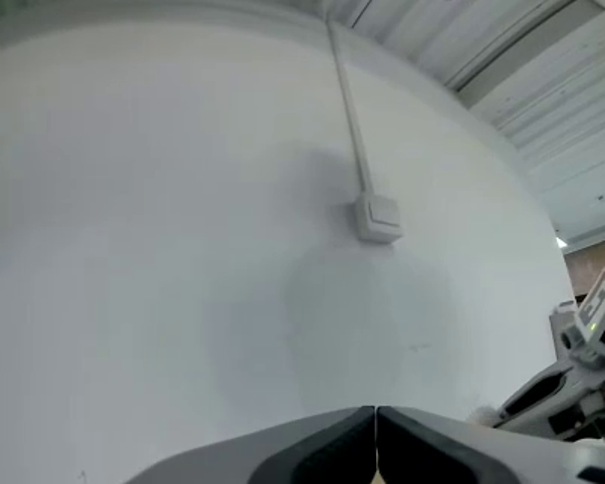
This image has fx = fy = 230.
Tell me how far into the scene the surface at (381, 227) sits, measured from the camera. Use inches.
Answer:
15.6 inches
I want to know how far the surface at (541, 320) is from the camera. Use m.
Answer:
0.534 metres
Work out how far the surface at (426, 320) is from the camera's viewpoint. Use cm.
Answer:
38.1 centimetres
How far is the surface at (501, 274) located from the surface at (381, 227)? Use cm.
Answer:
53.2 centimetres
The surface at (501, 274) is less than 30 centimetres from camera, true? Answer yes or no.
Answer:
no
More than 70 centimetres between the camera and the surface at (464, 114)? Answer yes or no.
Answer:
yes
